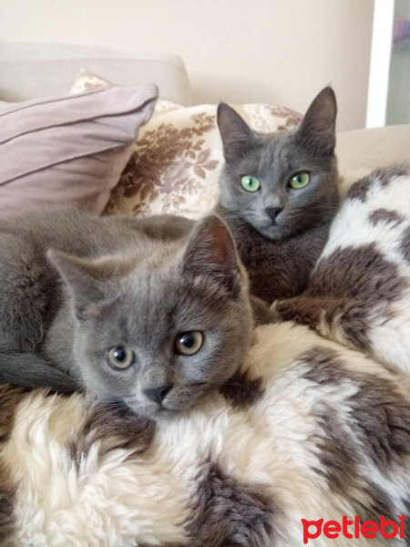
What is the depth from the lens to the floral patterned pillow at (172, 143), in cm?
47.0
